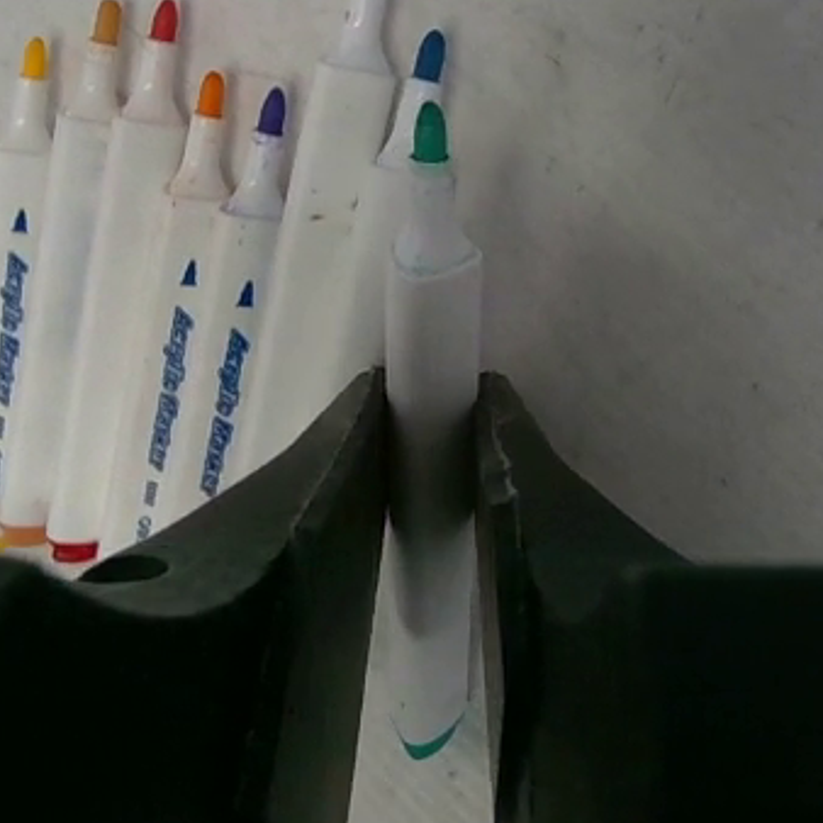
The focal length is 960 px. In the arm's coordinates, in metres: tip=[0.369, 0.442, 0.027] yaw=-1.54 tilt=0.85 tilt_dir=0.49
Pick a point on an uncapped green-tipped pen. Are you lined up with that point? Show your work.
Uncapped green-tipped pen: pixel (432, 373)
Spot straight below the gripper: (447, 388)
Offset right in the image: about 0.006 m
Offset up in the image: about 0.007 m
Image right, in the arm's axes = (cos(yaw), sin(yaw)) = (cos(-1.54), sin(-1.54)) = (0.031, -1.000)
Image up, in the arm's axes = (-sin(yaw), cos(yaw)) = (1.000, 0.031)
Move = offset right * image right + offset up * image up = 0.006 * (0.031, -1.000) + 0.007 * (1.000, 0.031) = (0.007, -0.006) m
New position = tip + move = (0.369, 0.442) + (0.007, -0.006) = (0.376, 0.436) m
Distance to move = sqrt(0.007^2 + (-0.006)^2) = 0.009 m
Lined up (within 0.02 m)? 0.009 < 0.02, so yes
